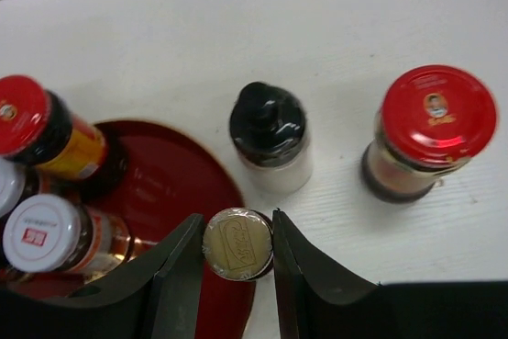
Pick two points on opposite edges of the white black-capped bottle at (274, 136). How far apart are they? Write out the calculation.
True size: about 5.5 cm
Opposite edges: (233, 141), (309, 133)
Size in the image = sqrt((309 - 233)^2 + (141 - 133)^2) = 76 px
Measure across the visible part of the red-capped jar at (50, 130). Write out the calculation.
True size: about 5.8 cm
Opposite edges: (38, 167), (61, 100)
Size in the image = sqrt((61 - 38)^2 + (167 - 100)^2) = 71 px
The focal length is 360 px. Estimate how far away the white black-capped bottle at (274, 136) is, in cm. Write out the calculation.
Depth = focal length * true size / size in the image = 360 * 5.5 / 76 = 26.1 cm
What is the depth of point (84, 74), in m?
0.441
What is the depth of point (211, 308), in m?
0.333
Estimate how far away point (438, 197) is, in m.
0.330
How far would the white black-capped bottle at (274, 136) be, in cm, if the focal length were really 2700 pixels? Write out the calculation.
Depth = focal length * true size / size in the image = 2700 * 5.5 / 76 = 195.4 cm
